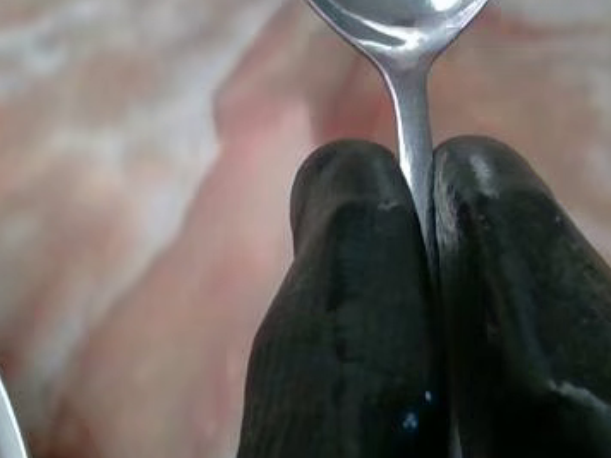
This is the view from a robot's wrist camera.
Of the spot at (x=205, y=206) and the spot at (x=296, y=187), the one sitting further away is the spot at (x=205, y=206).
The picture puts the spot at (x=428, y=6) at a depth of 10.9 centimetres.
The spot at (x=203, y=328) is at a depth of 17.1 centimetres.
The camera sees the spot at (x=452, y=210) at a depth of 7.7 centimetres.
